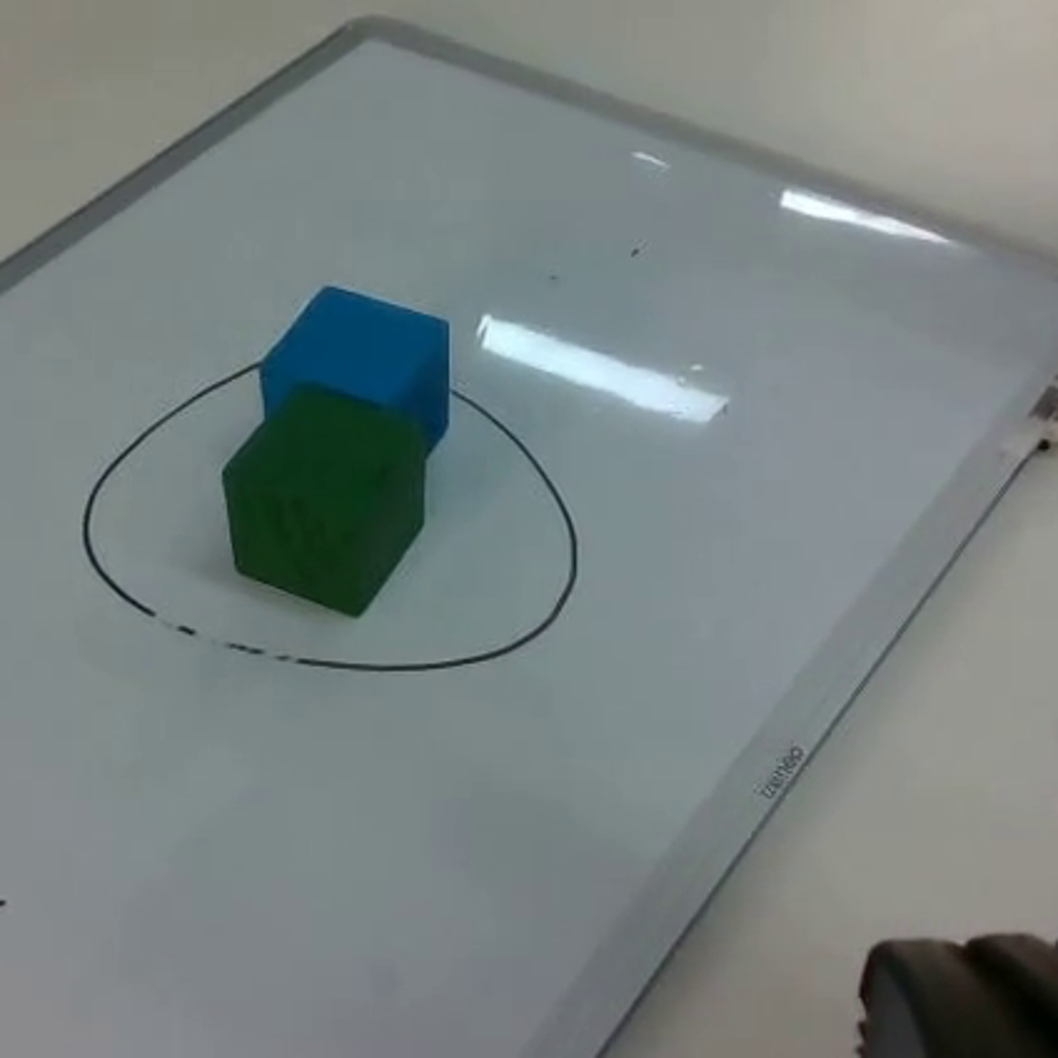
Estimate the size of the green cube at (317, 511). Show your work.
True size ≈ 6.6 cm
Edge pixels: (288, 590), (358, 403)
Apparent size = sqrt((358 - 288)^2 + (590 - 403)^2) = 200 px
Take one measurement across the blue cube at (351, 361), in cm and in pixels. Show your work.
True size ≈ 6.2 cm
Edge pixels: (275, 346), (447, 380)
Apparent size = sqrt((447 - 275)^2 + (380 - 346)^2) = 175 px
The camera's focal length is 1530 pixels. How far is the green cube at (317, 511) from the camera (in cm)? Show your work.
Depth = focal length * true size / apparent size = 1530 * 6.6 / 200 = 50.5 cm
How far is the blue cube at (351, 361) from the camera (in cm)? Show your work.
Depth = focal length * true size / apparent size = 1530 * 6.2 / 175 = 54.2 cm
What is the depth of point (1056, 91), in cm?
70.6
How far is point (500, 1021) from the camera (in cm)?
41.3
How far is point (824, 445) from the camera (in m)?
0.56
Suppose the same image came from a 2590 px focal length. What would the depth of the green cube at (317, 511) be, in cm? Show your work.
Depth = focal length * true size / apparent size = 2590 * 6.6 / 200 = 85.5 cm
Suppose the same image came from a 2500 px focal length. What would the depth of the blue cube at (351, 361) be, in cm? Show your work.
Depth = focal length * true size / apparent size = 2500 * 6.2 / 175 = 88.6 cm
